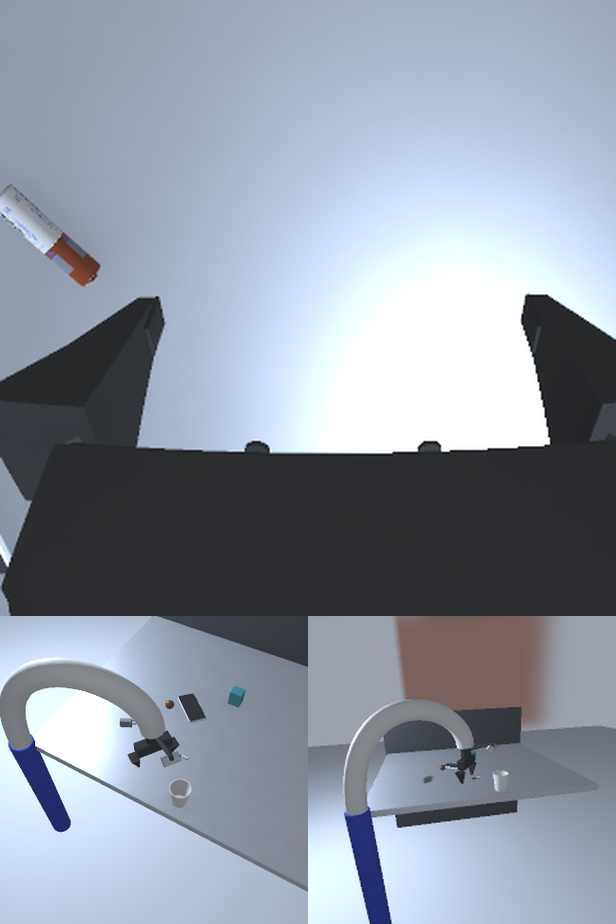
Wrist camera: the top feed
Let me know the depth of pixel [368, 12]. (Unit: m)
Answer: 0.165 metres.
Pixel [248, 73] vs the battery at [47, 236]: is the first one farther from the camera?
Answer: No.
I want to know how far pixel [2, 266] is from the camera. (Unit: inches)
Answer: 9.0 inches.
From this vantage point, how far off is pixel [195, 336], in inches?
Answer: 9.5 inches.
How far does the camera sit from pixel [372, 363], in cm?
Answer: 24.6 centimetres.
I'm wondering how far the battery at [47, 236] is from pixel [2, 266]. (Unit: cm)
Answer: 3.6 centimetres.
